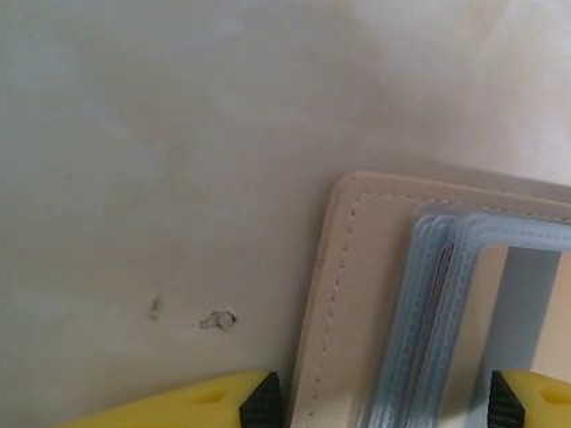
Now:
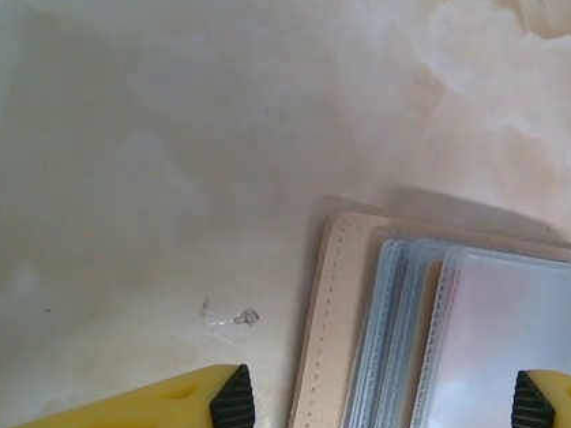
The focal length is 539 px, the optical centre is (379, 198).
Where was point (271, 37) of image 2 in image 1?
out of view
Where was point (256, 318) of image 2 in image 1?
[232, 320]
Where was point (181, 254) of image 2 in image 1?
[116, 235]
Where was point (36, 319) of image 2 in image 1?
out of view
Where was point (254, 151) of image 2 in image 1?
[224, 80]
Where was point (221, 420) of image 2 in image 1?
on the gripper
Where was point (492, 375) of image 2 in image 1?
hidden
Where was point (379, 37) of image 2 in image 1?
out of view
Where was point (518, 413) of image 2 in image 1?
on the gripper
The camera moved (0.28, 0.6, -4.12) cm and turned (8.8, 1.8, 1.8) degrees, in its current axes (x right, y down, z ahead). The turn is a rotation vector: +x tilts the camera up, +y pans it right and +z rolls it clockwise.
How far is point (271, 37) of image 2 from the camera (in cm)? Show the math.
In image 1: out of view, so can't triangulate
Depth ≈ 12.0 cm
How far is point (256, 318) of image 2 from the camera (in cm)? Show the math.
In image 1: (232, 320)
Lens distortion: small
With the camera's turn undone = (232, 320) rotated by (-8.8, -1.8, -1.8) degrees = (211, 418)
Shift in y = 418 - 318 = 100 px
Pixels from centre = 418 - 198 = 220 px
Depth = (focal length * move down - pixels from centre * move ahead) / shift = (539 * 0.6 - 220 * (-4.12)) / 100 = (323.4 - (-906.4)) / 100 = 1229.8 / 100 = 12.3 cm
